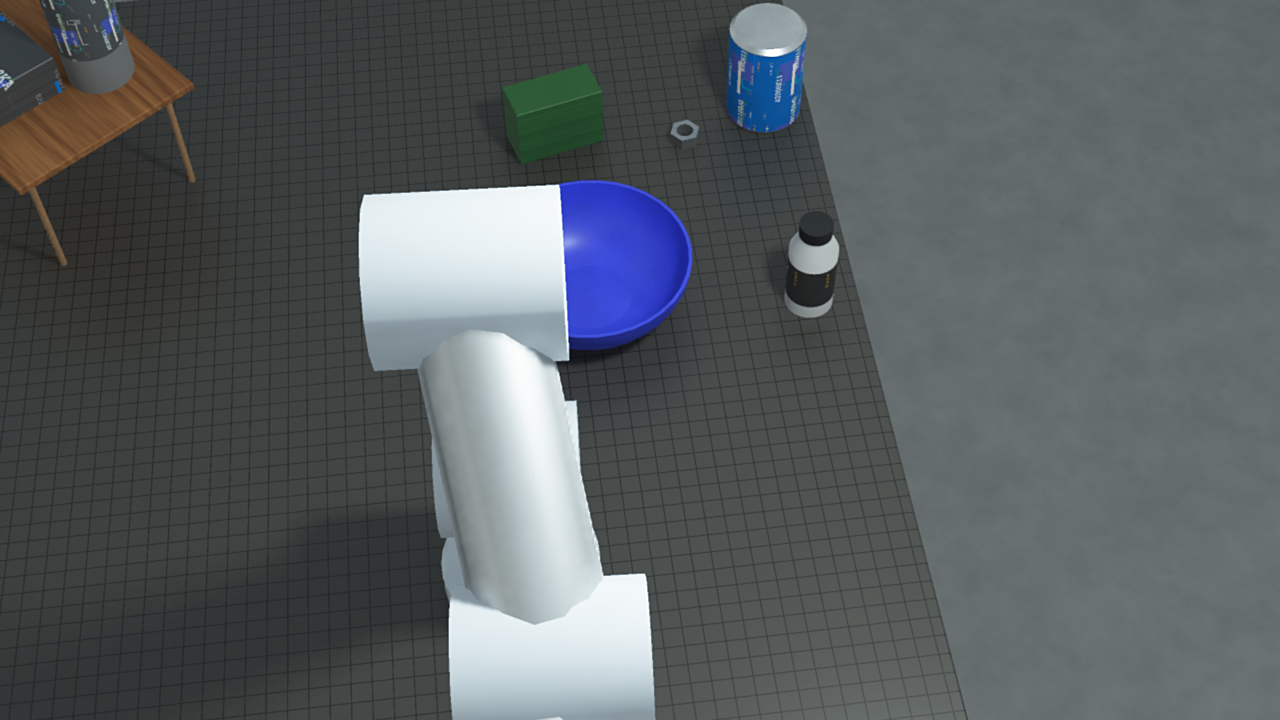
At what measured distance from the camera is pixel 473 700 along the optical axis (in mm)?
876

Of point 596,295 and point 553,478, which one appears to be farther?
point 596,295

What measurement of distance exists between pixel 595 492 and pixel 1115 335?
1.13 m

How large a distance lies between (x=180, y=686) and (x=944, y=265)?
4.539 feet

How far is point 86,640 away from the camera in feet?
4.46

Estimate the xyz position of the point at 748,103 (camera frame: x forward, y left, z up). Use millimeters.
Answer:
(1663, -106, 251)

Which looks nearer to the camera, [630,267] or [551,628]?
[551,628]

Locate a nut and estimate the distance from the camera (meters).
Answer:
(684, 129), 1.689 meters

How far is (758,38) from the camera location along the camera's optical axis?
1.62 metres

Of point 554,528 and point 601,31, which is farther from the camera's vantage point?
point 601,31

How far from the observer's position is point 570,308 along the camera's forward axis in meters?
1.55

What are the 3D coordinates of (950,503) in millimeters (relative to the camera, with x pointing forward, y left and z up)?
(2162, -395, -182)

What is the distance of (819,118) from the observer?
101.53 inches

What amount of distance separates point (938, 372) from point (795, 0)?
0.76 meters

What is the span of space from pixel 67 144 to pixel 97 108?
4.8 centimetres

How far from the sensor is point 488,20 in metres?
1.80

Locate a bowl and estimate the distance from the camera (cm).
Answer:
[619, 262], 158.6 cm

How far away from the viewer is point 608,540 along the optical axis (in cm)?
141.1

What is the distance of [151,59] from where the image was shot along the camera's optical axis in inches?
61.89
